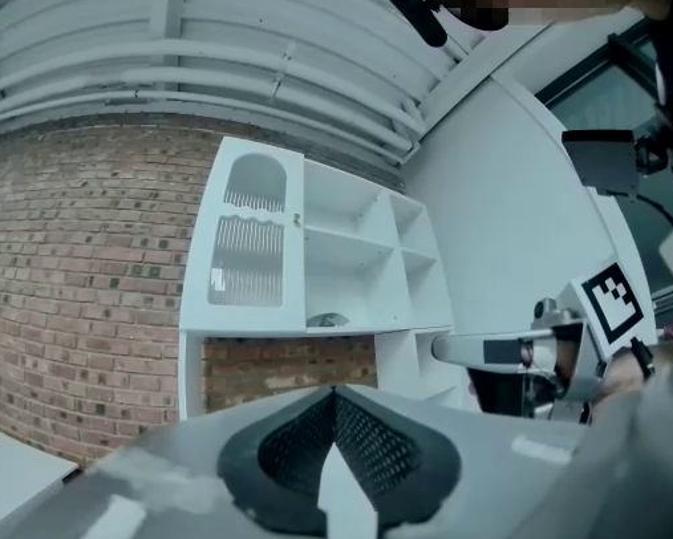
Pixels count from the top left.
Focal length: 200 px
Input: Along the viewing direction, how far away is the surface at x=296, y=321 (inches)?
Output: I'd estimate 18.8 in.
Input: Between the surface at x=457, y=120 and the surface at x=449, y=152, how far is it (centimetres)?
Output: Close to 27.2 cm.
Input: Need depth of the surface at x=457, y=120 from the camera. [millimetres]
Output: I'd estimate 1174 mm.
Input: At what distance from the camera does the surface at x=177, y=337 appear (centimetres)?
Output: Estimated at 56.4 cm.
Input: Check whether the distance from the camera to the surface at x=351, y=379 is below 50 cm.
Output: no
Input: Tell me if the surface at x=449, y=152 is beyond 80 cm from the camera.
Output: yes
